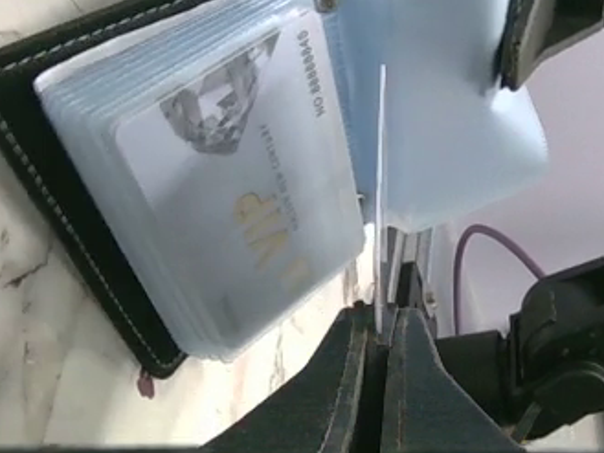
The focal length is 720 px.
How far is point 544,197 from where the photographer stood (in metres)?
0.70

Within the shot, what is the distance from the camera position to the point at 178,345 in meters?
0.21

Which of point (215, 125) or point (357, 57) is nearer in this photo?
point (215, 125)

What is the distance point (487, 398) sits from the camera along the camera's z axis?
0.41 meters

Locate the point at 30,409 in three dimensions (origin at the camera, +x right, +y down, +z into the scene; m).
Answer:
(-0.059, 0.041, 0.170)

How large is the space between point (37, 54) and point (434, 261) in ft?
1.59

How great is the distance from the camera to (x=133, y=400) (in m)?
0.20

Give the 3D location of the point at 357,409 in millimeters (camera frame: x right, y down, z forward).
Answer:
(7, 23, 89)

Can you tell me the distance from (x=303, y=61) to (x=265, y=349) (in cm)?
13.6

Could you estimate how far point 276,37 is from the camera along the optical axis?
17.6 centimetres

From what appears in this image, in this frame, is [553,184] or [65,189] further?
[553,184]

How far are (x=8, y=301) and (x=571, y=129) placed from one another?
0.59 m

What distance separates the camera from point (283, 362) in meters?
0.30

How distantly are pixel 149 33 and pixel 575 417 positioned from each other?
1.068ft

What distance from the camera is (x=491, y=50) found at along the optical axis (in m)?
0.19

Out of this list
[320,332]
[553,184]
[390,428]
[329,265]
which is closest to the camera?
[390,428]

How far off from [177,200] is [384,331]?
6.9 cm

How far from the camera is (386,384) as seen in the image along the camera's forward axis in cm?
9.9

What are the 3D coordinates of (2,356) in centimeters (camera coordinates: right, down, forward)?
(-6.4, 2.8, 16.6)

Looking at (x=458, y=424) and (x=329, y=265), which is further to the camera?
(x=329, y=265)

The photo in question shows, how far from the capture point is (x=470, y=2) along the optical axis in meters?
0.18

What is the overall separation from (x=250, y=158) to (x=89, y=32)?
4.6 centimetres

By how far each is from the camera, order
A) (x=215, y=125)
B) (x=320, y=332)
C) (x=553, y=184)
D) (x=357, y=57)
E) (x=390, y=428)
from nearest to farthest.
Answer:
(x=390, y=428), (x=215, y=125), (x=357, y=57), (x=320, y=332), (x=553, y=184)
